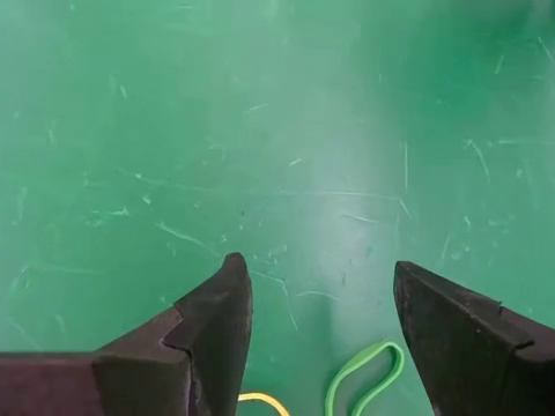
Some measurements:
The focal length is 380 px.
The depth of the spot at (390, 185) is 6.7 in.
From the viewpoint, the spot at (141, 71) is farther than the spot at (124, 340) by approximately 4.6 in.
The scene depth at the spot at (36, 383) is 1.4 in.
Going straight from the spot at (226, 30) to the spot at (433, 58) covers 4.2 in.
Measured from the camera, the spot at (226, 30) is 7.3 in away.
Comparing the spot at (268, 366) and the spot at (433, 58), the more distant object is the spot at (433, 58).
